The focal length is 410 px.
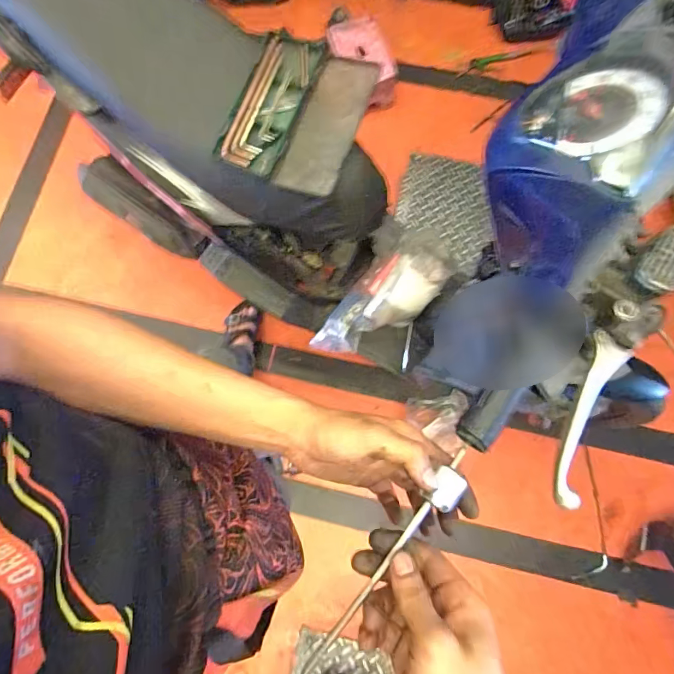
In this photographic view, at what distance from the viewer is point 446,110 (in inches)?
60.79

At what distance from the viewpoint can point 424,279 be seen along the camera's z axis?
3.075 feet

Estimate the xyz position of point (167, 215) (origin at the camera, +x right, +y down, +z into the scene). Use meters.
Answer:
(-0.444, -0.319, 1.067)

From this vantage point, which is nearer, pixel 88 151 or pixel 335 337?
pixel 335 337

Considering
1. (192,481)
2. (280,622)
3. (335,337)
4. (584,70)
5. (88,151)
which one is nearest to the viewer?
(192,481)

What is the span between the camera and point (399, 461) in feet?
0.955

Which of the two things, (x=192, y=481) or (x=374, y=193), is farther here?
(x=374, y=193)

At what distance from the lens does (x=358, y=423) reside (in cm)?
30.6

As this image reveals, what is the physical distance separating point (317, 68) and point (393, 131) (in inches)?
39.99

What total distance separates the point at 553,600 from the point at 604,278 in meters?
1.368

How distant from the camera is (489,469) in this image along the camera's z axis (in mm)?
1295

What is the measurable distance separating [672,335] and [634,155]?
1.447 metres

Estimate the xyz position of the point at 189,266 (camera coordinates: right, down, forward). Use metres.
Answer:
(-0.575, -0.273, 1.584)

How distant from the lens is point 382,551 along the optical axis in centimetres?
29.5

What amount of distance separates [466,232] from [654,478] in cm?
103.6

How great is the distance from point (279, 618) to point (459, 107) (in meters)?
1.843

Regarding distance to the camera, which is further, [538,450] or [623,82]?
[538,450]

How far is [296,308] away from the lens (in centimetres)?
109.8

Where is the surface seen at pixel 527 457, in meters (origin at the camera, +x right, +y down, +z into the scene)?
(0.607, 0.384, 1.292)

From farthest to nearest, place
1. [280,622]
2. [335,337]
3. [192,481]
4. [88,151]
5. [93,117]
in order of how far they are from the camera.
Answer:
[88,151], [280,622], [335,337], [93,117], [192,481]

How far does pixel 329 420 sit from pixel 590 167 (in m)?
0.305

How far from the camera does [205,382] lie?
32.1 centimetres

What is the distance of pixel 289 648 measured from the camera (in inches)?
47.98
